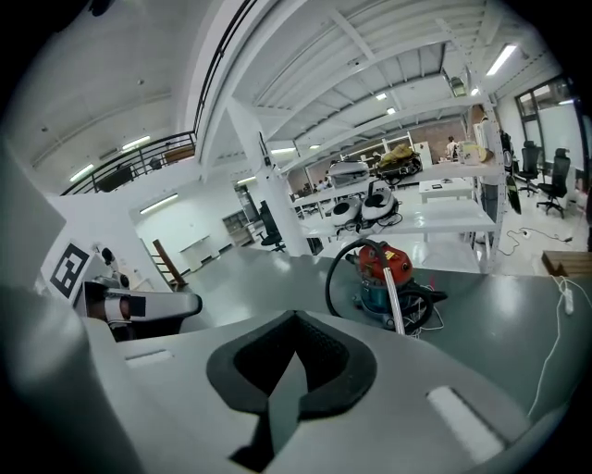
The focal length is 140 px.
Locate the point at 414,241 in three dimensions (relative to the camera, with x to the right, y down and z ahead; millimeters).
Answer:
(1466, 13, 1416)

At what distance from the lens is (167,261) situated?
264.2 centimetres

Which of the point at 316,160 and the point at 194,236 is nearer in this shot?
the point at 316,160

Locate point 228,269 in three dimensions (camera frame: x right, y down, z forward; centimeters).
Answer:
(-141.4, 62.7, 273.8)

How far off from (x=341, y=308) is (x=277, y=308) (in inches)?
23.28

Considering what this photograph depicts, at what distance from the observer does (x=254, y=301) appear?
1461mm

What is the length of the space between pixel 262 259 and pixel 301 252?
90.5 centimetres

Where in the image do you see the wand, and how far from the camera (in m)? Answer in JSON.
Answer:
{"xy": [395, 302], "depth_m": 0.473}

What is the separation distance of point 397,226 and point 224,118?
105.73 inches

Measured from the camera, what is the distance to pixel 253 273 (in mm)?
2119

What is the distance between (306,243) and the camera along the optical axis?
2.032m

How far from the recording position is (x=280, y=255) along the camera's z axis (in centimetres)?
232.3

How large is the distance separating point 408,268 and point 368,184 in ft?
2.242

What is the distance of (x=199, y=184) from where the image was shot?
3964mm

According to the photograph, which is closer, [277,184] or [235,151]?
[277,184]

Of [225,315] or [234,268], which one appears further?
[234,268]

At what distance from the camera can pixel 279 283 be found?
1598mm

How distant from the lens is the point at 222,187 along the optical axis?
4511 millimetres
